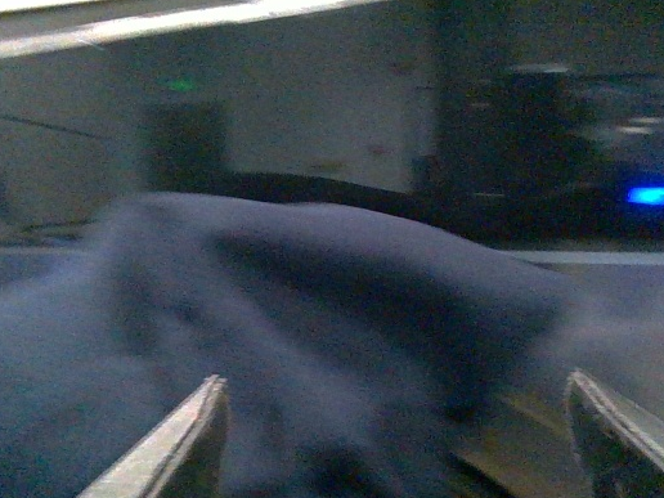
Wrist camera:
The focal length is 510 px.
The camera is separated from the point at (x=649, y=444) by 74 mm.
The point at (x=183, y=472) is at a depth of 75 mm.
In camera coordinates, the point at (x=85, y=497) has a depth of 69 mm.
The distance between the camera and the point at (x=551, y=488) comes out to 88 mm.
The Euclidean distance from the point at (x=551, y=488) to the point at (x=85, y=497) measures 76 mm.
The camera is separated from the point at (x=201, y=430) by 82 mm.
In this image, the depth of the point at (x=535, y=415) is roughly 94 mm.
